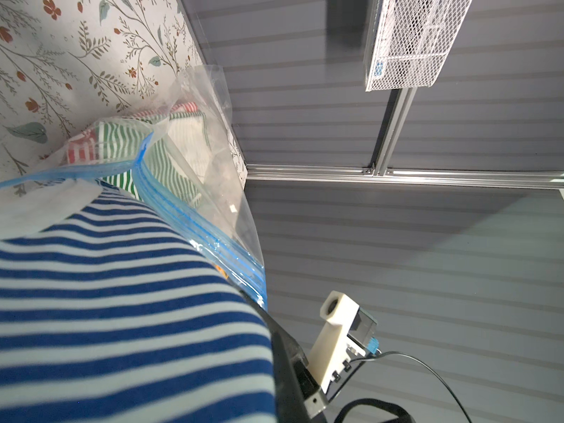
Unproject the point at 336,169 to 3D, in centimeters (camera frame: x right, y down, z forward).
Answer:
(18.5, -13.8, 84.4)

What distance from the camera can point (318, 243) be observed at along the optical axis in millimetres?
756

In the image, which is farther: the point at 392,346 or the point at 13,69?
the point at 392,346

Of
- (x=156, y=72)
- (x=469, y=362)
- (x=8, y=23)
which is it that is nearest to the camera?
(x=8, y=23)

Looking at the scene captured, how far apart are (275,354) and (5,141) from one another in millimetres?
302

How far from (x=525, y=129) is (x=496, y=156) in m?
0.10

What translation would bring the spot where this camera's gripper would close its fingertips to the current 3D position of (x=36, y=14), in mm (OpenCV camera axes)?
(-238, -235, 122)

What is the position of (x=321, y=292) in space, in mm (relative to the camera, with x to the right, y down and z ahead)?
(110, 216, 689)

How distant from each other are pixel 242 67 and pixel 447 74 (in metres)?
0.45

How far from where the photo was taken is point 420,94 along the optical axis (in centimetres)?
57.8

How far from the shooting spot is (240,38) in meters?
0.52

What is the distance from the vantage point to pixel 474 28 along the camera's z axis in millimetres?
455

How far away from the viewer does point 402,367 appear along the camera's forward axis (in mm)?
591

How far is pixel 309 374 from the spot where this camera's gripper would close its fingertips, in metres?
0.15

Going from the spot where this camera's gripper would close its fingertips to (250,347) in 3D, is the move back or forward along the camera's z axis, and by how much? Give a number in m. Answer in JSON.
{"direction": "back", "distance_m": 0.027}

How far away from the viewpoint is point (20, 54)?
0.678 feet

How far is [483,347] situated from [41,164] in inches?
34.26

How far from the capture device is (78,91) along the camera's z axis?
262 mm

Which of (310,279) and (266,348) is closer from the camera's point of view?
(266,348)

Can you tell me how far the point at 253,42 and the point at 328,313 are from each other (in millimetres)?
536

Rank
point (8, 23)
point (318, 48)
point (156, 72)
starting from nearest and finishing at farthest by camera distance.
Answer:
point (8, 23), point (156, 72), point (318, 48)

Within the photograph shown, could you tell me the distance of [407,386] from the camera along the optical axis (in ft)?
1.89

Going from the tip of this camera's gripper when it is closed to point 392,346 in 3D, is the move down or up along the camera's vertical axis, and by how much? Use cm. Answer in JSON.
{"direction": "down", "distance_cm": 26.2}

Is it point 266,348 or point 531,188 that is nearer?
point 266,348

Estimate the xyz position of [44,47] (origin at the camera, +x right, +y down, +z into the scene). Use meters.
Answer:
(-0.246, -0.160, 0.225)

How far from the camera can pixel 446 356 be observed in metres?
0.59

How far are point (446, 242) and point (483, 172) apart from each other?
0.794 ft
